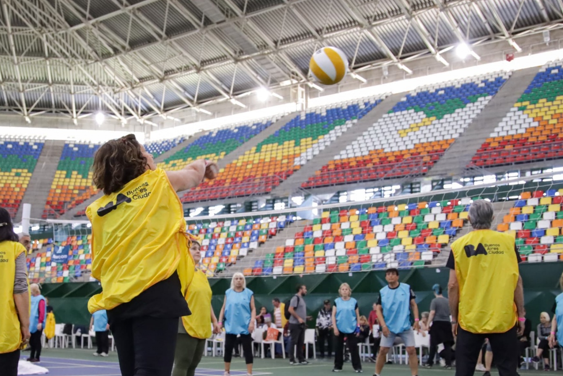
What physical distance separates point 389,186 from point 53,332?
54.5 ft

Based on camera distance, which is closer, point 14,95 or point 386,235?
point 386,235

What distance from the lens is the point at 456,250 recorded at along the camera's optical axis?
18.5 ft

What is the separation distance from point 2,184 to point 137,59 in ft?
38.8

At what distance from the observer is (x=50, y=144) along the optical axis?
42.3 meters

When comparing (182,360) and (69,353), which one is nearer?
(182,360)

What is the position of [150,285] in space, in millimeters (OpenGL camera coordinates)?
(-642, -478, -3029)

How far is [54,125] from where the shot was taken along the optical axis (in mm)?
43495

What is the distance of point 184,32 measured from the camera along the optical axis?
3286 cm

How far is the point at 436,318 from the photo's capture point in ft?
40.7

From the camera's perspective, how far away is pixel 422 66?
3599 cm

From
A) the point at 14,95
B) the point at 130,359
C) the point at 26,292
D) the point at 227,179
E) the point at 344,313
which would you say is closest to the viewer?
the point at 130,359

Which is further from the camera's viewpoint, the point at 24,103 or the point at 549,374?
the point at 24,103

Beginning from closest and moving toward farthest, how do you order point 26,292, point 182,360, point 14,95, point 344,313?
point 26,292
point 182,360
point 344,313
point 14,95

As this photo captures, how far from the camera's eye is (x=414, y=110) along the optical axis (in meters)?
33.3

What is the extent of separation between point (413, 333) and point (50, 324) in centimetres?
968

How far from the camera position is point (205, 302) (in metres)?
7.16

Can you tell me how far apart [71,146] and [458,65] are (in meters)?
24.8

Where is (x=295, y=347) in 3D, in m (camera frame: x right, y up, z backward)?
(0.38, -4.36, -17.24)

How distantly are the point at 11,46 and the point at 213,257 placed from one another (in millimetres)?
17373

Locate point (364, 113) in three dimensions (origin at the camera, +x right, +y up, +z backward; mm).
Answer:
(4312, 3927, -35214)

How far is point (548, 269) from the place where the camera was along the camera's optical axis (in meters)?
17.6

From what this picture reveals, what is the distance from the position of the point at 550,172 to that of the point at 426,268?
15.8 feet
